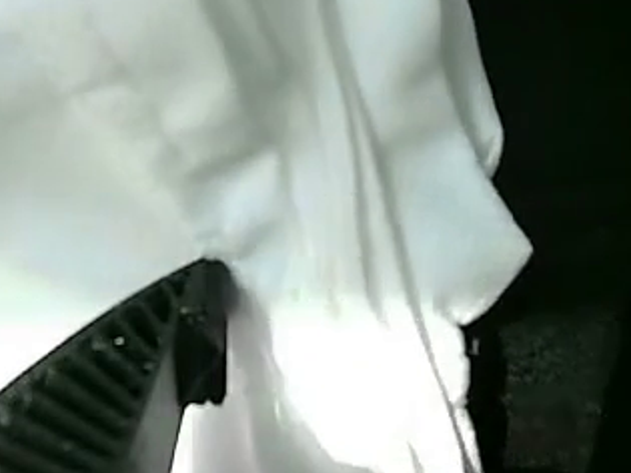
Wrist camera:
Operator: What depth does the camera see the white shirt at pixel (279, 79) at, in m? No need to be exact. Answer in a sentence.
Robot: Looking through the camera, the white shirt at pixel (279, 79) is about 0.13 m away.
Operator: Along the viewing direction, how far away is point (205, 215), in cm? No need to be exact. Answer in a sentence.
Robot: The camera is separated from point (205, 215) by 13 cm.
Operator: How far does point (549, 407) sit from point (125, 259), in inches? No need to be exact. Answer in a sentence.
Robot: The distance of point (125, 259) from point (549, 407) is about 3 in.
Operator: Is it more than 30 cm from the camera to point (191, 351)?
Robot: no
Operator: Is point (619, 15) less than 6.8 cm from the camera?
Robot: no
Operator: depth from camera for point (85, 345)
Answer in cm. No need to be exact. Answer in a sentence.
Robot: The z-distance from the camera to point (85, 345) is 11 cm.
